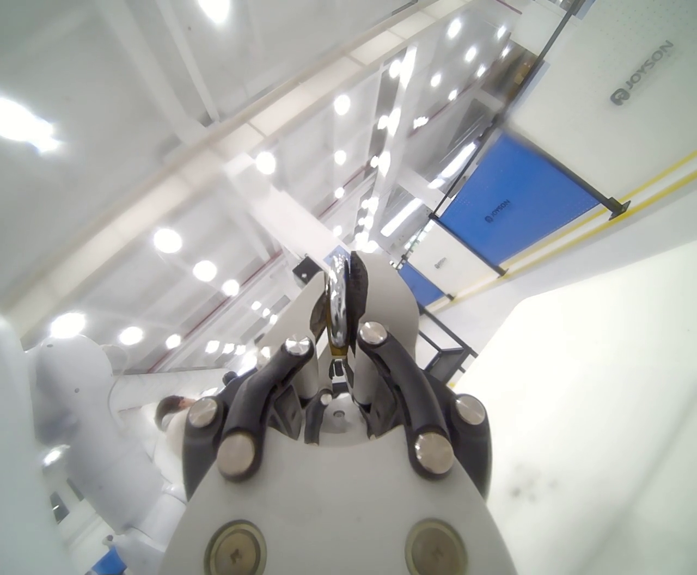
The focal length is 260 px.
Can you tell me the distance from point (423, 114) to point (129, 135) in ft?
15.128

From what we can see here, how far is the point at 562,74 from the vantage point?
151.9cm

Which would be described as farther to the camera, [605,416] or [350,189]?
[350,189]

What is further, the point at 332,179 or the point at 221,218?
the point at 332,179

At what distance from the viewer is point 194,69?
214.4 centimetres

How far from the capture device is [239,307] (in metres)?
5.432

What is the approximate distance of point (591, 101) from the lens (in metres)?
1.513

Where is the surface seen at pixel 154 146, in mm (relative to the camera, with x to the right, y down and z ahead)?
(-1814, -1230, 2409)

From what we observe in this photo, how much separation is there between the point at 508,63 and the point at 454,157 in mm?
1867

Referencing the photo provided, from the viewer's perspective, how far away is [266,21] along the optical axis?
7.477 ft

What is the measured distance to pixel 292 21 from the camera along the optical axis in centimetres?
243.3

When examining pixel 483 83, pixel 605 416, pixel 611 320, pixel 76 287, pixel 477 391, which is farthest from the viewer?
pixel 483 83

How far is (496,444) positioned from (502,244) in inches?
122.64

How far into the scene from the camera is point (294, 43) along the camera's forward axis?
2.633m

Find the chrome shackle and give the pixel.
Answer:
[337,305]

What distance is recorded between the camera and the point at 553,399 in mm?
335

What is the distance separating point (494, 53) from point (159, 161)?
19.294ft

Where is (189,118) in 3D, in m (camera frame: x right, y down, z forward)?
(-1.502, -1.521, 2.452)
